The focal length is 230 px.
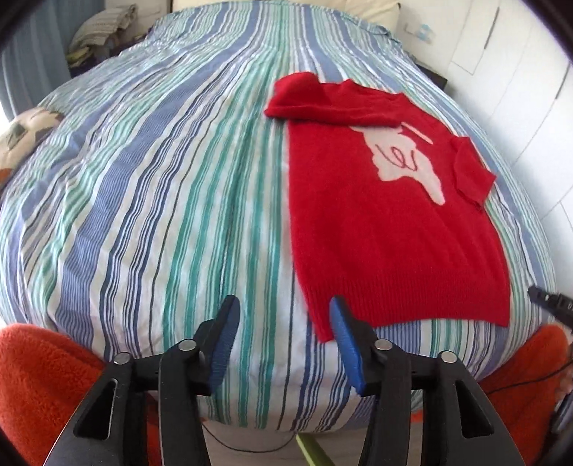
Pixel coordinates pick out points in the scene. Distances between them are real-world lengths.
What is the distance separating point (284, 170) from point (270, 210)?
63 mm

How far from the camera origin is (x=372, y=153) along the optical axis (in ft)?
0.967

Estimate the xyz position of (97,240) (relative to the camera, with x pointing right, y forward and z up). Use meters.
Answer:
(-0.200, 0.183, -0.005)

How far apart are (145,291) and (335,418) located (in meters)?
0.222

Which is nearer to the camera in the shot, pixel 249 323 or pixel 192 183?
pixel 249 323

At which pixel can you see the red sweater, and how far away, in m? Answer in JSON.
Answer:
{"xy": [390, 225], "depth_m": 0.224}

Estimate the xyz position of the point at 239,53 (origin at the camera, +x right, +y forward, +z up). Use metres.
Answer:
(-0.148, 0.563, 0.579)

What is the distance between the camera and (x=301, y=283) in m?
0.189

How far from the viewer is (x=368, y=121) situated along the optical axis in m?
0.337

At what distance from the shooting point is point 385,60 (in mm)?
777

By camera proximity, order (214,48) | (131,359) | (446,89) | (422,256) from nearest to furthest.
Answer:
1. (131,359)
2. (422,256)
3. (214,48)
4. (446,89)

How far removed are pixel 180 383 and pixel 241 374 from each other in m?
0.129

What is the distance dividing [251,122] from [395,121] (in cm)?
25.6

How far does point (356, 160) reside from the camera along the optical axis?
278mm

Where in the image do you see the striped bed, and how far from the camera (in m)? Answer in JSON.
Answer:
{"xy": [156, 203], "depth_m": 0.216}

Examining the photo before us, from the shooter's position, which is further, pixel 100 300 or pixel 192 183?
pixel 192 183

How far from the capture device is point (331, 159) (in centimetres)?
27.3

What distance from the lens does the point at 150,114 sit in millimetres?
310

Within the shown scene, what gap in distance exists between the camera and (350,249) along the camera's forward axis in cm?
20.5
